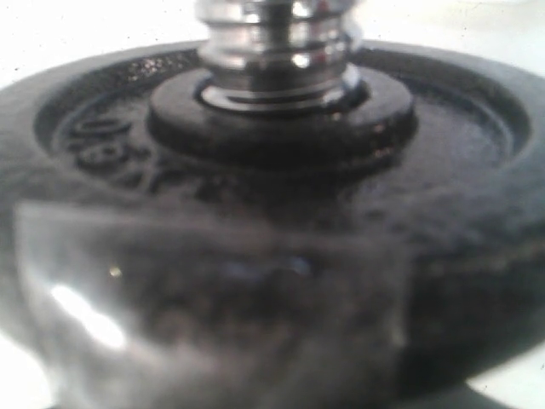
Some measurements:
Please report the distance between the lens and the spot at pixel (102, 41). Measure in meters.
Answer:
0.264 m
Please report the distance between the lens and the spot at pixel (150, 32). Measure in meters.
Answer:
0.261 m
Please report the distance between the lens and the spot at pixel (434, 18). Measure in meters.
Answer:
0.242 m
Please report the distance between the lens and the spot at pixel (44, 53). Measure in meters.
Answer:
0.266 m
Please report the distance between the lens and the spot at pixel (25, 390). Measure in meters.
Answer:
0.225 m
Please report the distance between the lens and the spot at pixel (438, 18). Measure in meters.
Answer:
0.242 m
